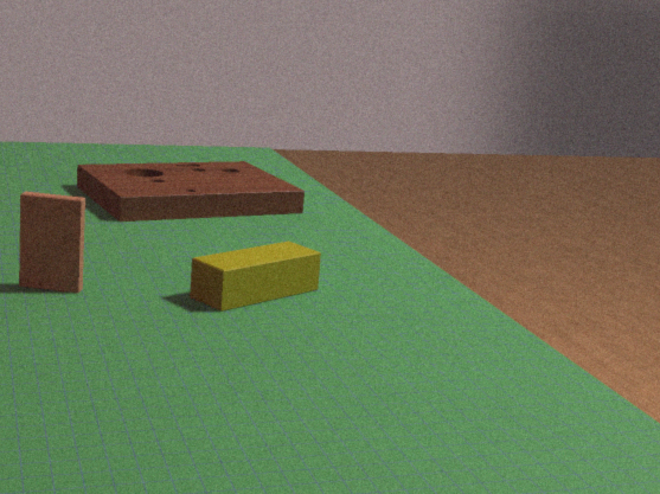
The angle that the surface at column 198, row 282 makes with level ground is 90°.
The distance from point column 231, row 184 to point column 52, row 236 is 28 cm.
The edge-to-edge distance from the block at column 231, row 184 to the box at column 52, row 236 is 18 cm.
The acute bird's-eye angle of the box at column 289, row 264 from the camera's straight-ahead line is 44°.
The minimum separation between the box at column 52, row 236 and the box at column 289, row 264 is 7 cm.
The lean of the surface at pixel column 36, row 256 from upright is 0°.
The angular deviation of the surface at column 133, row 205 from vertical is 0°.
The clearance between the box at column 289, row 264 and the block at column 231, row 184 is 17 cm.
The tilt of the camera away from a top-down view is 75°.
